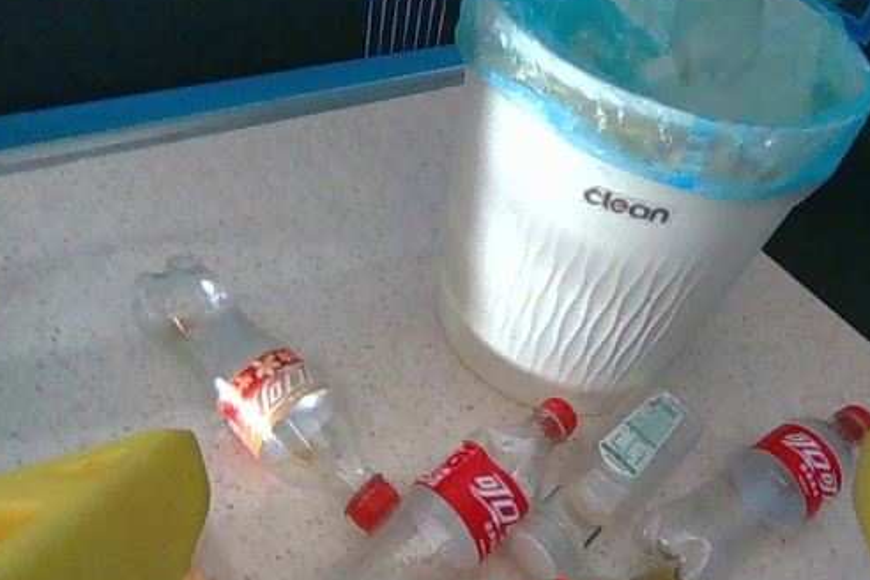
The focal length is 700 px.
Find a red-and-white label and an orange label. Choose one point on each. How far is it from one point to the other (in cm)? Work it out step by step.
Red-and-white label: at (483, 492), depth: about 42.3 cm
Orange label: at (274, 381), depth: about 44.2 cm
Offset in the image plane: about 14.9 cm
Depth offset = 44.2 - 42.3 = 1.9 cm
Straight-line distance = sqrt(offset in the image plane^2 + depth offset^2) = sqrt(14.9^2 + 1.9^2) = 15.0 cm
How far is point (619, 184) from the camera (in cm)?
37.8
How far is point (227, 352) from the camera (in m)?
0.464
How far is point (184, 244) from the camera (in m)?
0.587
